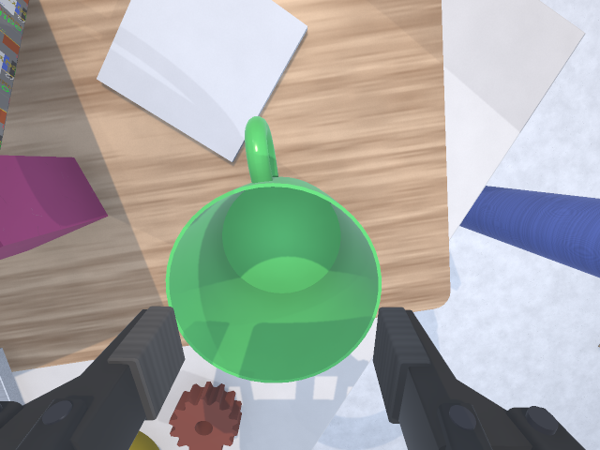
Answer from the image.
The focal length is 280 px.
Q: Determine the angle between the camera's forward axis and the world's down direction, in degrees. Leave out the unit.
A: 13
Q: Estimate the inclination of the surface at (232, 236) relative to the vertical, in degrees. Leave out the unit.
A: 90
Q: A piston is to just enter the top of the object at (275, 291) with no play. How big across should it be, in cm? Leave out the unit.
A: 9.0
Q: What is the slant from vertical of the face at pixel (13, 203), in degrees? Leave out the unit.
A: 0
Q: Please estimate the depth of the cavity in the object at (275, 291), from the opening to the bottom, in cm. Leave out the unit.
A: 8.6
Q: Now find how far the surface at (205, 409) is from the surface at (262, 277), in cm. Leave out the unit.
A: 11.7
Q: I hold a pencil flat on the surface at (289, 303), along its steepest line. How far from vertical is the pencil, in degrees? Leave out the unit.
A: 2
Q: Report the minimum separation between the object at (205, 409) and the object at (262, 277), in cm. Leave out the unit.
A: 9.6
